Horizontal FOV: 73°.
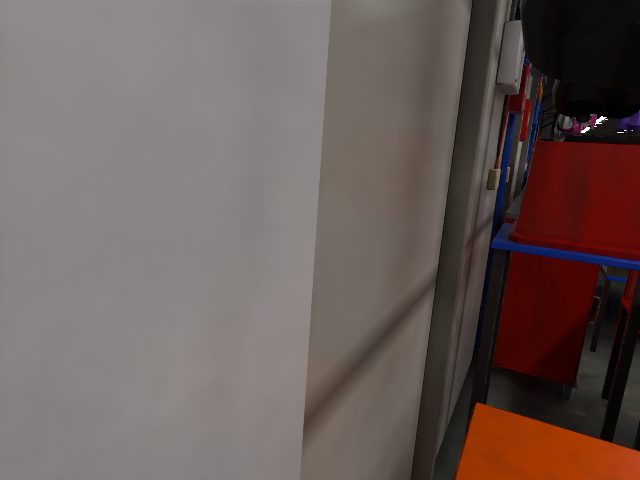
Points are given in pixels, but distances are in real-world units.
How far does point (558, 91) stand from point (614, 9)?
36.72 inches

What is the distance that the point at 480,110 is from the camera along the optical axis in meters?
0.909

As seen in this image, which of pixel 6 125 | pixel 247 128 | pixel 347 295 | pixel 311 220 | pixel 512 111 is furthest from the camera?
pixel 512 111

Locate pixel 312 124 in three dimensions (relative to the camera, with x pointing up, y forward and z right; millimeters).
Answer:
(72, 268, -5)

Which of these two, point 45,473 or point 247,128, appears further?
point 247,128

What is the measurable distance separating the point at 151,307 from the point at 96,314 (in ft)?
0.081

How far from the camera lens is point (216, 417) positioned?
0.226m

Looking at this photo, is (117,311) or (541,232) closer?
(117,311)

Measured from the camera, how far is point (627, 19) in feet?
1.499

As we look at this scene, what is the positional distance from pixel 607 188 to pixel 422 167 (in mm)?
751

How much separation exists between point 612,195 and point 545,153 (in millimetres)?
205

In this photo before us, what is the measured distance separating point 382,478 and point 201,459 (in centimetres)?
72.7

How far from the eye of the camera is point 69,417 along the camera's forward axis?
0.487ft

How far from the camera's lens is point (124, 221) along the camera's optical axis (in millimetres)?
156

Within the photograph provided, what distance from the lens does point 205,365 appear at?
8.29 inches

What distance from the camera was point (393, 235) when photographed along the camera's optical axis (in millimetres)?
642

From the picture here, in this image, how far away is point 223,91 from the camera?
0.192 meters

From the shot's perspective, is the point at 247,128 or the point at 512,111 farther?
the point at 512,111

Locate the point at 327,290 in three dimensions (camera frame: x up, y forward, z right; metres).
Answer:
(-0.053, 0.455, 0.008)

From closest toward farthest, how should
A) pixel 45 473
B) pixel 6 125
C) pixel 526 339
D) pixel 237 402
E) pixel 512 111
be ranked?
pixel 6 125, pixel 45 473, pixel 237 402, pixel 512 111, pixel 526 339

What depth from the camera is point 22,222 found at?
0.125 m

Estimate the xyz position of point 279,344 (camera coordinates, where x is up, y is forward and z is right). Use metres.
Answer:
(-0.066, 0.274, -0.026)

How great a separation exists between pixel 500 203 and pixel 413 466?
1.392 m
